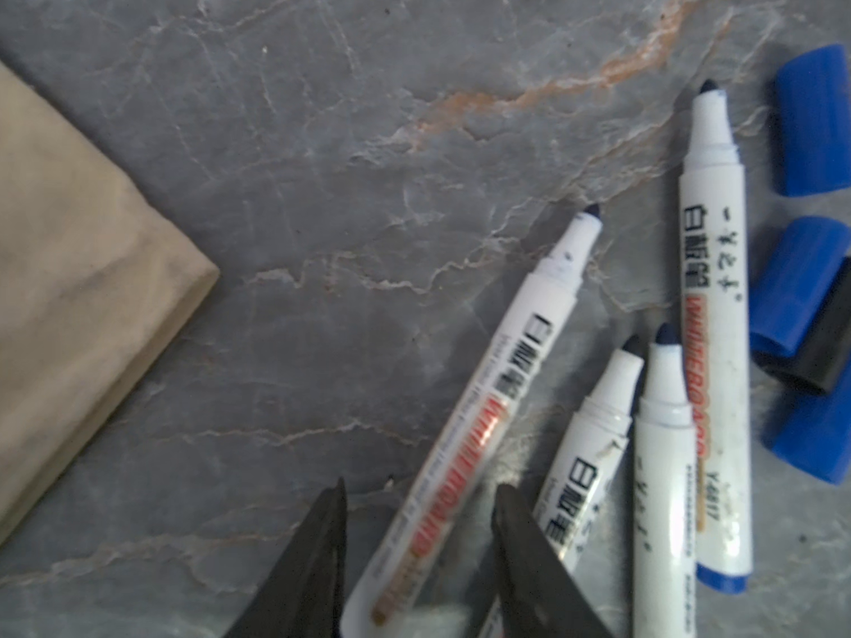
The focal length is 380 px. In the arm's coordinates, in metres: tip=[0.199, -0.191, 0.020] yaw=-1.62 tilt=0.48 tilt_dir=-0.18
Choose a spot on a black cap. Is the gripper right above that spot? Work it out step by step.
Black cap: at (840, 324)
Spot straight below the gripper: (404, 492)
Error right in the image ≈ 0.113 m
Error up in the image ≈ 0.044 m
Image right, in the arm's axes = (cos(yaw), sin(yaw)) = (cos(-1.62), sin(-1.62)) = (-0.049, -0.999)
Image up, in the arm's axes = (-sin(yaw), cos(yaw)) = (0.999, -0.049)
Move = error right × image right + error up × image up = 0.113 × (-0.049, -0.999) + 0.044 × (0.999, -0.049) = (0.038, -0.115) m
Target = tip + move = (0.199, -0.191) + (0.038, -0.115) = (0.237, -0.306) m
Length of the move = √(0.038² + (-0.115)²) = 0.121 m
Lined up (within 0.02 m)? 0.121 ≥ 0.02, so no
